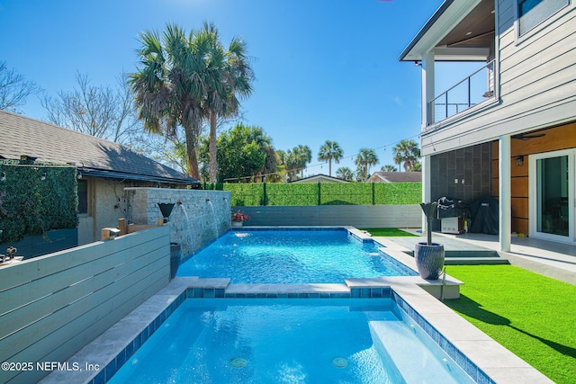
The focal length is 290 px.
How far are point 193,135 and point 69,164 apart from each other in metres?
7.47

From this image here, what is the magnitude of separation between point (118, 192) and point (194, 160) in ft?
20.0

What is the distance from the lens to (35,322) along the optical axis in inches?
99.7

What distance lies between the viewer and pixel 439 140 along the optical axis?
32.3 feet

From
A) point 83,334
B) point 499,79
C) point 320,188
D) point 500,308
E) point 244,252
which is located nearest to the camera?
point 83,334

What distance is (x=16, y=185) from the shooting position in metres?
4.76

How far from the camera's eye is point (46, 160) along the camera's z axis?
265 inches

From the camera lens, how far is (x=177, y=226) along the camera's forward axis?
796cm

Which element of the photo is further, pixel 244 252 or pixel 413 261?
pixel 244 252

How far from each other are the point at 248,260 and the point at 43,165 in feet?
17.2

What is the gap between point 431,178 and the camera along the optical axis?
10.9m

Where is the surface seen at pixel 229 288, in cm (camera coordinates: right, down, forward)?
(-106, 176, 533)

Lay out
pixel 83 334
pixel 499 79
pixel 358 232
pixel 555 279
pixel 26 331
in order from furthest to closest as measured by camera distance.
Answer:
pixel 358 232, pixel 499 79, pixel 555 279, pixel 83 334, pixel 26 331

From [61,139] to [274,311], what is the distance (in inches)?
334

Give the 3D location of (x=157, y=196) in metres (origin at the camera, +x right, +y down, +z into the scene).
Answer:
(-3.05, 0.10, 6.79)

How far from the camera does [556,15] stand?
5566mm

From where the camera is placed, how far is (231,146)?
22391 mm

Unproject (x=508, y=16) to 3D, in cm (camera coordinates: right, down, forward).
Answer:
(514, -408, 679)

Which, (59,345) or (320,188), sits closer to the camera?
(59,345)

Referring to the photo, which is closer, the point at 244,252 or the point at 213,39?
the point at 244,252

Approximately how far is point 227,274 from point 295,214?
8251 millimetres

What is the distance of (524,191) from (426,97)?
172 inches

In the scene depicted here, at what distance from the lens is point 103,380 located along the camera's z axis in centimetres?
276
